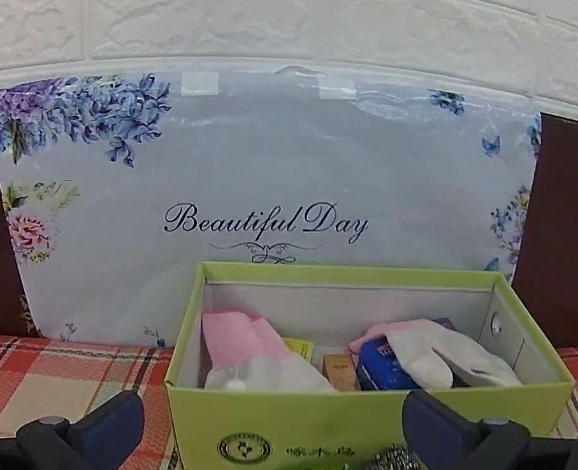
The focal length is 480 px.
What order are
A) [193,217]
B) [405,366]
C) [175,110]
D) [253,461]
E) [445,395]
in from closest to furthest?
[445,395] → [253,461] → [405,366] → [175,110] → [193,217]

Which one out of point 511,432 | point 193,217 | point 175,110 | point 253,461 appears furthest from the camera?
point 193,217

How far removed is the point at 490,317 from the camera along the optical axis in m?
0.413

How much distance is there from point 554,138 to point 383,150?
0.163 metres

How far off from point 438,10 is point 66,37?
0.313 m

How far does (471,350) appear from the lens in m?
0.362

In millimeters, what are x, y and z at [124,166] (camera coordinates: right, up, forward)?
(-135, 59, 372)

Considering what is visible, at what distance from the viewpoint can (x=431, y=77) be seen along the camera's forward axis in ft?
1.234

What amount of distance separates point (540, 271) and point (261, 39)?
13.23 inches

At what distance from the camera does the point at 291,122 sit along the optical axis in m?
0.365

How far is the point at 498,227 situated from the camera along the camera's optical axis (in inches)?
15.85

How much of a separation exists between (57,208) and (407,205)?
30.4 centimetres

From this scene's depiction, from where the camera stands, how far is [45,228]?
38.8cm

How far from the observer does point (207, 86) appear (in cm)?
35.4

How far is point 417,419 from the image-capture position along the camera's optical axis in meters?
0.120

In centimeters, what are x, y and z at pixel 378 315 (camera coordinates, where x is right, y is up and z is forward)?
(8.2, -7.2, 42.2)

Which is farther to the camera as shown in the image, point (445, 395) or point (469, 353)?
point (469, 353)

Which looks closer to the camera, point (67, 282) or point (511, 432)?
point (511, 432)

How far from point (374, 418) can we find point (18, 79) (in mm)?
400

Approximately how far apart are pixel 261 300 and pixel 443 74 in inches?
10.00

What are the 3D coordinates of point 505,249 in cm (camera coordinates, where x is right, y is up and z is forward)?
(20.3, -1.0, 41.1)

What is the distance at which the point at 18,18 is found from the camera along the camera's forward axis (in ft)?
1.111
